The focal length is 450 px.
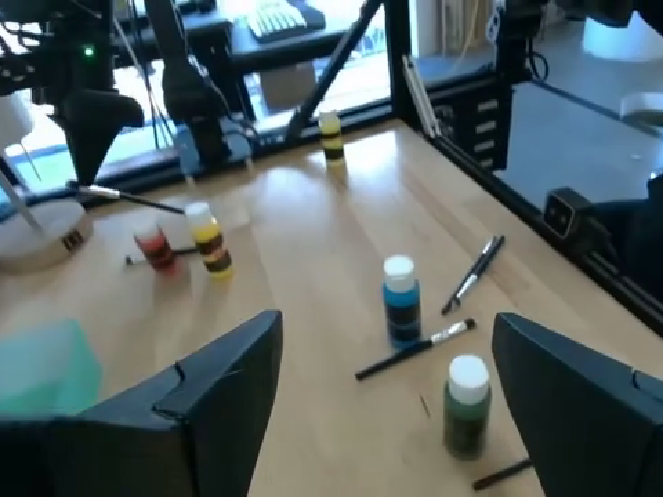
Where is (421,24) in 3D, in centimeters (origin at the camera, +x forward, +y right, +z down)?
(332.4, 68.0, -168.0)

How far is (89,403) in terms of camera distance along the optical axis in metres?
0.434

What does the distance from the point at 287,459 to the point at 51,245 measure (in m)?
0.489

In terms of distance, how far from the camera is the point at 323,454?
375mm

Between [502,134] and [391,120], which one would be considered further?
[502,134]

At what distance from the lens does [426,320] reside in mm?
467

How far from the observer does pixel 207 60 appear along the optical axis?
110.4cm

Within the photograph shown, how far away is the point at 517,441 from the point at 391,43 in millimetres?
647

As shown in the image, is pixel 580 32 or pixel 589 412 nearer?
pixel 589 412

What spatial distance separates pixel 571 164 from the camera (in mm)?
2075

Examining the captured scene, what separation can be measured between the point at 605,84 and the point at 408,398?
299.4cm

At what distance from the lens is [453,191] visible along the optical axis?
64.2 centimetres

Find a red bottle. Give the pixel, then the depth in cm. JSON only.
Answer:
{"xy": [155, 247], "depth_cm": 57.2}

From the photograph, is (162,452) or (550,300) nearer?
(162,452)

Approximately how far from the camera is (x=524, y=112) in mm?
2544

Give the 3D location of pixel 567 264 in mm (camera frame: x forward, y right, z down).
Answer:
(496, 267, 18)

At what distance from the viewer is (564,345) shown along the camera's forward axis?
0.273ft

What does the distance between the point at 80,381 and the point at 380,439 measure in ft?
0.943

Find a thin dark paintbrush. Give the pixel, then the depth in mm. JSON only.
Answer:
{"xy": [131, 198], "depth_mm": 705}
